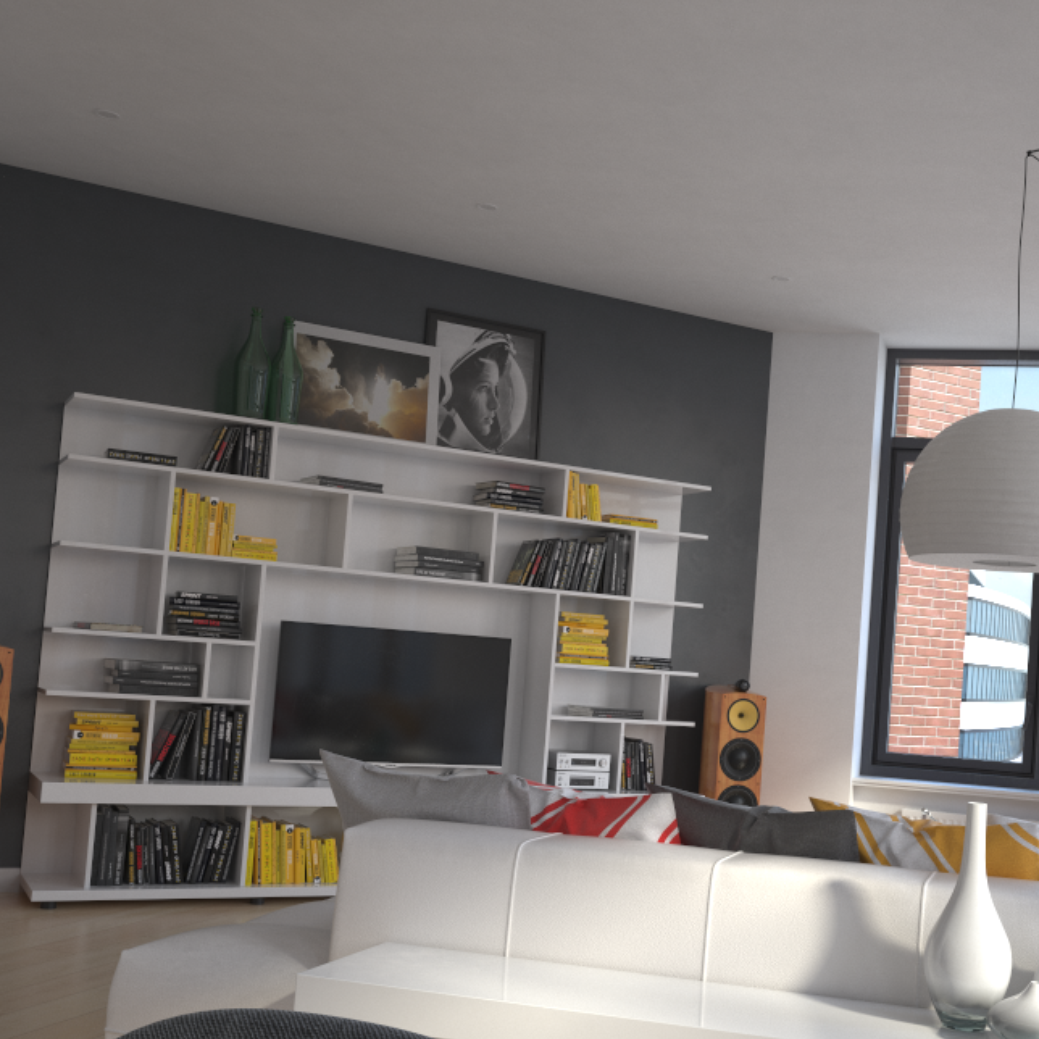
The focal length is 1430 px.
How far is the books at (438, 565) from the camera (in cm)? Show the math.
Opposite edges: (393, 558), (483, 566)
Real size ≈ 42.6 cm
Apparent size = √((483 − 393)² + (566 − 558)²) = 90 px
Depth = focal length × real size ÷ apparent size = 1430 × 42.6 ÷ 90 = 676.9 cm
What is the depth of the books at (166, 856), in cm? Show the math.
Opposite edges: (161, 821), (168, 884)
Real size ≈ 26.2 cm
Apparent size = √((168 − 161)² + (884 − 821)²) = 63 px
Depth = focal length × real size ÷ apparent size = 1430 × 26.2 ÷ 63 = 594.7 cm
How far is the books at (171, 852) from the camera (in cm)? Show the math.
Opposite edges: (167, 820), (175, 883)
Real size ≈ 26.3 cm
Apparent size = √((175 − 167)² + (883 − 820)²) = 64 px
Depth = focal length × real size ÷ apparent size = 1430 × 26.3 ÷ 64 = 587.6 cm
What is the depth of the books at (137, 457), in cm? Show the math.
Opposite edges: (105, 452), (177, 462)
Real size ≈ 30.2 cm
Apparent size = √((177 − 105)² + (462 − 452)²) = 73 px
Depth = focal length × real size ÷ apparent size = 1430 × 30.2 ÷ 73 = 591.6 cm
